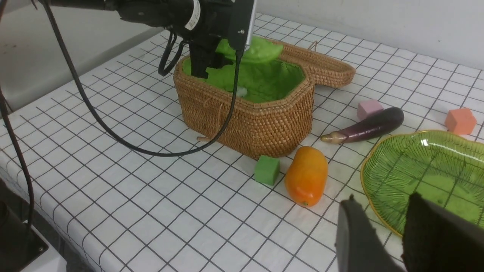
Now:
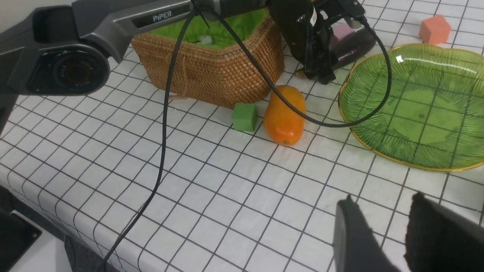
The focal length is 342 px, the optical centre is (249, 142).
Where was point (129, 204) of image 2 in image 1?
[140, 236]
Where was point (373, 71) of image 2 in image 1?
[397, 149]
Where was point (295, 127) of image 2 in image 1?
[315, 189]
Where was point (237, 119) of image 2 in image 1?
[259, 170]
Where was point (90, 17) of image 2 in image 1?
moved
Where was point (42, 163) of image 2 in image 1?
[64, 179]
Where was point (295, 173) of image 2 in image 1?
[308, 235]
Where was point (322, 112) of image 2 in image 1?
[343, 179]
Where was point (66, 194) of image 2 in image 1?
[81, 214]
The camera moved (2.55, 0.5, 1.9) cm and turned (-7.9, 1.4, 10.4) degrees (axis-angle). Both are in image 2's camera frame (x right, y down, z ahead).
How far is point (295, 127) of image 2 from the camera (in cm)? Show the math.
Same point in image 1: (315, 189)
Lens distortion: small
Without the rotation = (315, 189) rotated by (7.9, -1.4, -10.4) degrees = (309, 130)
Parallax in x = 309 − 295 = 14 px
Pixels from centre = 309 − 249 = 60 px
Depth = (focal length × move right − pixels from centre × move ahead) / parallax = (342 × 2.55 − 60 × 1.9) / 14 = (872.1 − 114) / 14 = 758.1 / 14 = 54.1 cm
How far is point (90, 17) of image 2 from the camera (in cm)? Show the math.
Same point in image 1: it moved, so can't triangulate
Depth ≈ 34.0 cm
